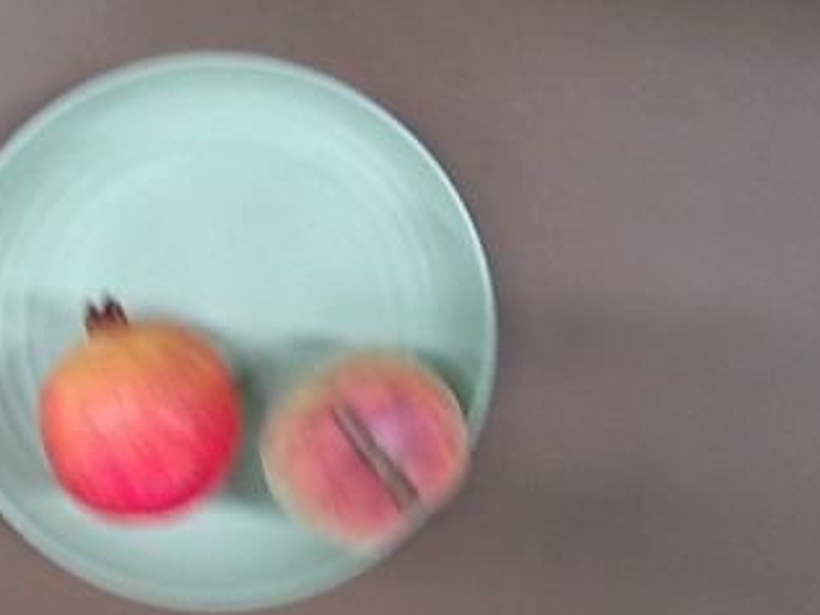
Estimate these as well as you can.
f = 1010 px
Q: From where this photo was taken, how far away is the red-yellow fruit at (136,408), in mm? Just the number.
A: 357
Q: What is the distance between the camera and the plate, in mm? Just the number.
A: 422
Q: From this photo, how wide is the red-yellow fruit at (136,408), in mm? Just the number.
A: 72
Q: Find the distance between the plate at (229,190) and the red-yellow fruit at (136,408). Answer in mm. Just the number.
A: 111
